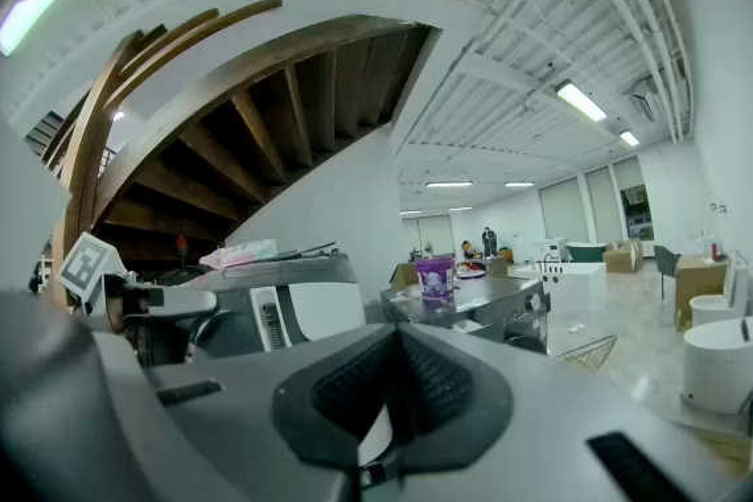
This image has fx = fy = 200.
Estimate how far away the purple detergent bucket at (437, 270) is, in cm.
80.0
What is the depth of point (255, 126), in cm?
90.7
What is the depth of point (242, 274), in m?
0.503
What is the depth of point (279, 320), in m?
0.495
